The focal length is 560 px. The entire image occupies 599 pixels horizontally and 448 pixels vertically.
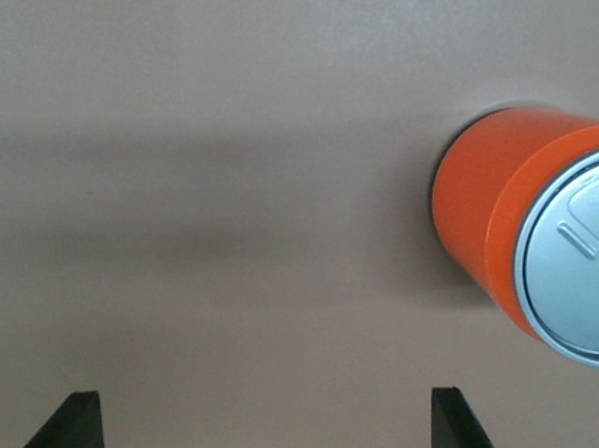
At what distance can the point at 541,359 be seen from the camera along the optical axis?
62.9 cm

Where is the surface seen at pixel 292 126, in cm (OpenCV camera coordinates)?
(-0.6, -9.8, 55.5)

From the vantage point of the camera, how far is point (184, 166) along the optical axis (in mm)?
566

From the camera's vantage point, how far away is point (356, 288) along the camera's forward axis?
604 millimetres

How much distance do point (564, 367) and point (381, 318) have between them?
0.717 ft

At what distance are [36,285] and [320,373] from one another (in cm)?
32.1

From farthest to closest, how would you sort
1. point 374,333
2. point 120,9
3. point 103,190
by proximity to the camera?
point 374,333 > point 103,190 > point 120,9

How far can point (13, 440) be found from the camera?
2.138ft

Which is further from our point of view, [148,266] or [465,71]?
[148,266]

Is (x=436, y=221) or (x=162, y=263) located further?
(x=162, y=263)

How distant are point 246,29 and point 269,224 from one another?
196 mm

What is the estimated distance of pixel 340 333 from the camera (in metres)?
0.619

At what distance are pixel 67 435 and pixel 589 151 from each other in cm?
35.9

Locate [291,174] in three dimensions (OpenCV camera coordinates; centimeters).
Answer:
(-0.8, -5.1, 56.8)

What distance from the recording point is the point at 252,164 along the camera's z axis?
0.565 meters

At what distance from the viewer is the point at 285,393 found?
2.096ft

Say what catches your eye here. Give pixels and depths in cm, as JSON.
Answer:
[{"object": "orange can", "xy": [518, 223], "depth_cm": 38.3}]

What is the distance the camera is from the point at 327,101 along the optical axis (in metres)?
0.548
